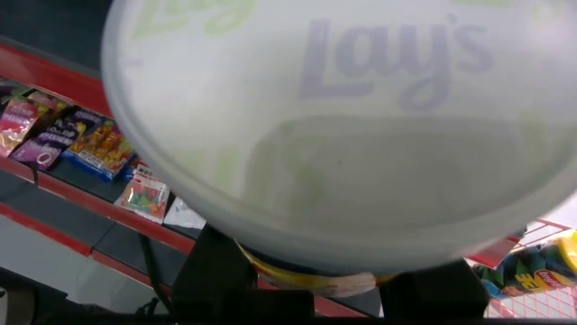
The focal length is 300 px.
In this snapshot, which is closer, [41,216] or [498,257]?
[498,257]

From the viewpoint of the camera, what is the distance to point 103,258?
1034mm

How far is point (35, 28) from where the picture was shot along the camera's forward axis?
1.296 feet

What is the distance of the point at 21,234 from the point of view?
1093 mm

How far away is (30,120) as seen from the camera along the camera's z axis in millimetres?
786

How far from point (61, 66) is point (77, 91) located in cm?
3.6

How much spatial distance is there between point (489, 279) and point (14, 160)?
1.08m

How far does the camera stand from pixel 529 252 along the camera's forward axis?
448 millimetres

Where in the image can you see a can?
(306, 270)

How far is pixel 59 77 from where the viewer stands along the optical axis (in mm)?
353

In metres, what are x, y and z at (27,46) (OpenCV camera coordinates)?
(-0.324, -0.147, 0.369)

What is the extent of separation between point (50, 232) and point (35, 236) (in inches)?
2.78

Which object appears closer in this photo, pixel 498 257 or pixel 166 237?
pixel 498 257

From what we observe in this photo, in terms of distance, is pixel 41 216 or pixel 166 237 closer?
pixel 166 237

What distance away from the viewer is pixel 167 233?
679 millimetres

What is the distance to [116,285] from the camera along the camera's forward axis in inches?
40.12

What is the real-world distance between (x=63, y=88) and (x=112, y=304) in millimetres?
915

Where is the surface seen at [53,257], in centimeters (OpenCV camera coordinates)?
(-83.3, 33.6, 105.5)
